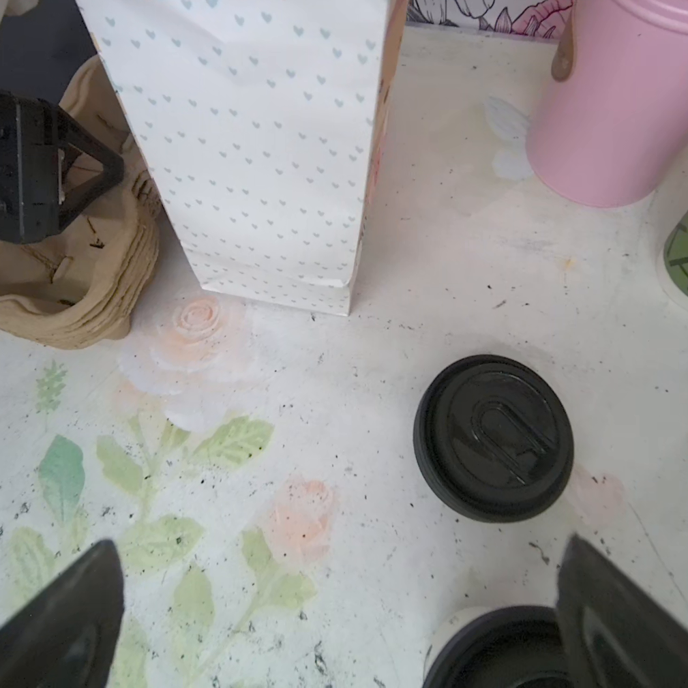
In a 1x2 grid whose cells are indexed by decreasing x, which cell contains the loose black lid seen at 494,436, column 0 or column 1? Column 0
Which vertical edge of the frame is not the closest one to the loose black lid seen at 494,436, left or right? Left
